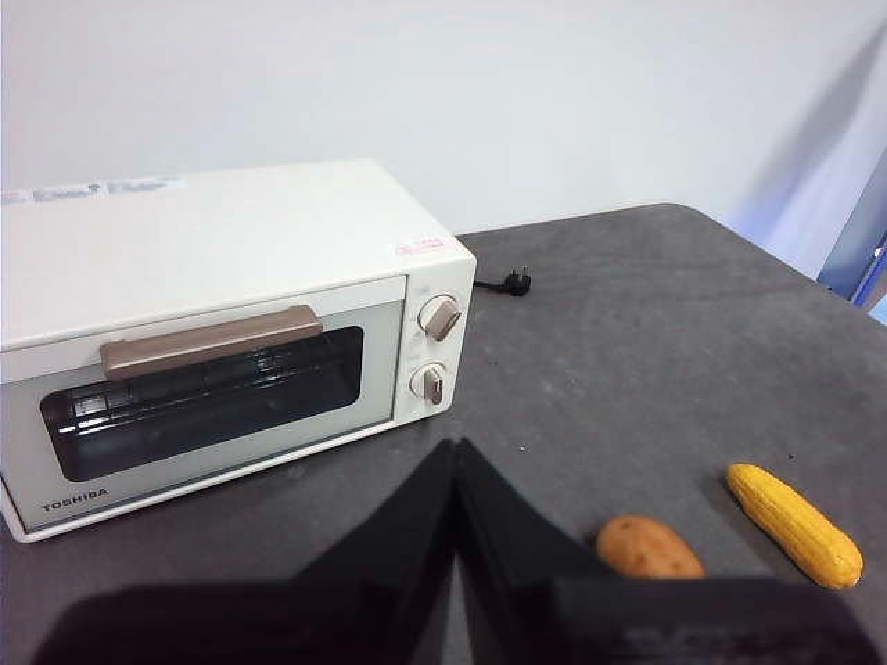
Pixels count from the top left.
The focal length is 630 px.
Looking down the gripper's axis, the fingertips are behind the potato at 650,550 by 11.4 in.
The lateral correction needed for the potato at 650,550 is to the right.
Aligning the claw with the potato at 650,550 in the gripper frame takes 5.9 in right and 10.0 in down.
